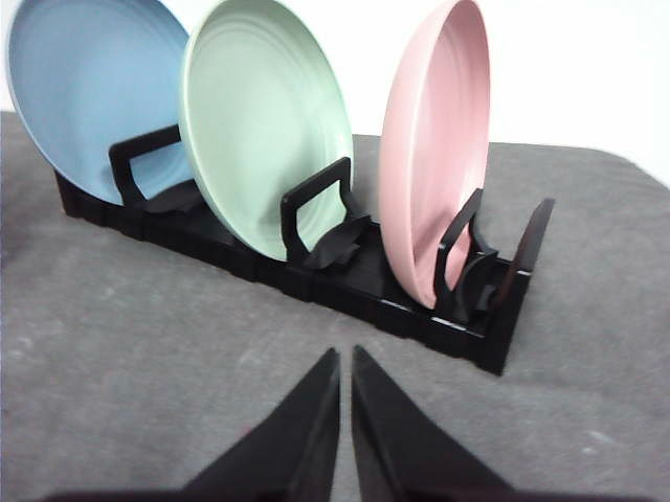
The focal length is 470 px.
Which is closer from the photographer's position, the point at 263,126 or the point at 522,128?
the point at 263,126

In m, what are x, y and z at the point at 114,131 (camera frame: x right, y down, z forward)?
(-0.208, -0.107, 0.430)

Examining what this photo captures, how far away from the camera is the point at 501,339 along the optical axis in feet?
0.951

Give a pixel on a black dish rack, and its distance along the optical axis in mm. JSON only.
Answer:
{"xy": [315, 267], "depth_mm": 357}

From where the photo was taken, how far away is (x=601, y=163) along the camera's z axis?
0.680 m

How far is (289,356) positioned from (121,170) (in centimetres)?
22.3

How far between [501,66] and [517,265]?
473 millimetres

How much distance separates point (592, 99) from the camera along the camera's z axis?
663mm

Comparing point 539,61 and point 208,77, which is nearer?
point 208,77

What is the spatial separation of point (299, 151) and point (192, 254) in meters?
0.130

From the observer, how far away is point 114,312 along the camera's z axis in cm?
32.9

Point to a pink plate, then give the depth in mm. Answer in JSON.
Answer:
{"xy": [429, 157], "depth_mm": 353}

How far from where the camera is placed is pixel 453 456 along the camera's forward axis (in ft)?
0.248

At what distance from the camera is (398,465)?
0.073 m

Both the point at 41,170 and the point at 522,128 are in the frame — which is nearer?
the point at 41,170

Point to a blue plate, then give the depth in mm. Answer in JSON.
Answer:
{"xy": [85, 94], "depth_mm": 408}

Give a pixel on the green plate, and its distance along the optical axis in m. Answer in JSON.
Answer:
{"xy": [263, 141], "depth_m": 0.386}

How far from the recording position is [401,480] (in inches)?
2.71

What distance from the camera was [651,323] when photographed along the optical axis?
0.359 meters

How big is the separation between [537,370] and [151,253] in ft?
1.011

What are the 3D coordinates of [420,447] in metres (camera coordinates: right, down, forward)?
(0.012, 0.032, 0.078)
